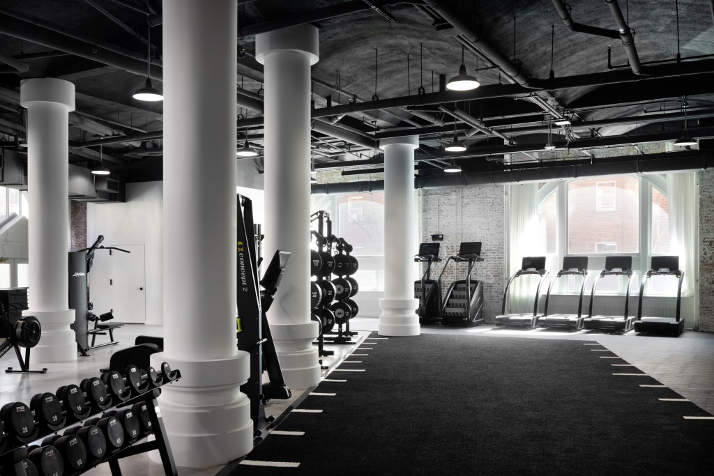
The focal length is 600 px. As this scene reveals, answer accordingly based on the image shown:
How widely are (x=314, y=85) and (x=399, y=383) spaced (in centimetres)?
446

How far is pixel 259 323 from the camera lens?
15.5 ft

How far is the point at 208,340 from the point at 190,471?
80 centimetres

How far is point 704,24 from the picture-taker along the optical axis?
6.59 meters

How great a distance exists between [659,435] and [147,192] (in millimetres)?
11460

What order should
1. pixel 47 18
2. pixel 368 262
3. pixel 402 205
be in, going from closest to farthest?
pixel 47 18 → pixel 402 205 → pixel 368 262

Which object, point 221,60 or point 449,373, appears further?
point 449,373

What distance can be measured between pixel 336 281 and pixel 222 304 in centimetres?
563

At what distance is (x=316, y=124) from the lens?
9.24 meters

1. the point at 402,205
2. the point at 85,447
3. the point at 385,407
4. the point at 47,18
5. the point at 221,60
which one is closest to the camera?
the point at 85,447

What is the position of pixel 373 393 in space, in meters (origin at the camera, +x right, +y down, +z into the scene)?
(0.16, 1.54, 5.93)

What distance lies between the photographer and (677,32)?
664 centimetres

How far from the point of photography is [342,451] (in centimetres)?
411

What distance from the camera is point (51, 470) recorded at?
8.16 feet

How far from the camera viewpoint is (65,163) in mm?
8180

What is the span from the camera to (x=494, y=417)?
500 cm

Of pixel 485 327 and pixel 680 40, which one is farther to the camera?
pixel 485 327

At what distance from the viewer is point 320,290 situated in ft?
26.1

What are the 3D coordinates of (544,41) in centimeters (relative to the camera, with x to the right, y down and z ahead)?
(223, -233, 711)

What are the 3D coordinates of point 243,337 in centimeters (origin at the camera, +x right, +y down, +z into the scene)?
(-89, 78, 471)

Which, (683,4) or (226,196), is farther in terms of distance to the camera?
(683,4)

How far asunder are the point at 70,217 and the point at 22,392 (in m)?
8.76

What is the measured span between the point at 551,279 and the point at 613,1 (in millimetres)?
9154
